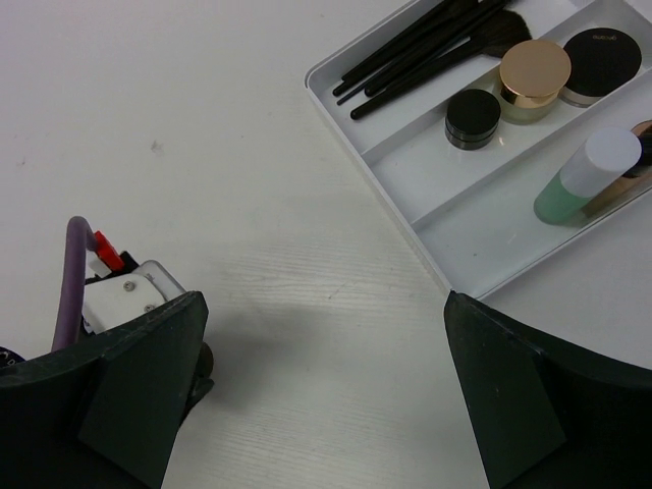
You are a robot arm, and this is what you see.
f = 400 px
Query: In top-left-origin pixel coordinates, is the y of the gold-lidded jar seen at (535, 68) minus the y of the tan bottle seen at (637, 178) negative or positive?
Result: negative
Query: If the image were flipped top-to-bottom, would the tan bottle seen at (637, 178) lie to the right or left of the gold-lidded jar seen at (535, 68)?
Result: right
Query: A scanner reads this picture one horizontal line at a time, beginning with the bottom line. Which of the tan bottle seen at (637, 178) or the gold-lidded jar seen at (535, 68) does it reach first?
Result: the tan bottle
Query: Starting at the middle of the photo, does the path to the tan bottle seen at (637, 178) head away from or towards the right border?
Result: towards
